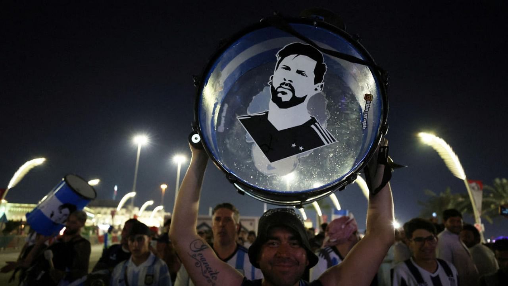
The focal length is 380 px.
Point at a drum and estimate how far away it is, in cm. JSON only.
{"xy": [290, 109], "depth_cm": 118.2}
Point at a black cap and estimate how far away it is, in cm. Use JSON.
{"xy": [284, 222], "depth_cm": 160.9}
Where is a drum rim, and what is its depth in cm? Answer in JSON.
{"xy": [290, 194], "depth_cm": 111.8}
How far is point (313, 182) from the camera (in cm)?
114.6
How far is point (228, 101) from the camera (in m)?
1.246
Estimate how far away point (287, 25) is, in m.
1.151
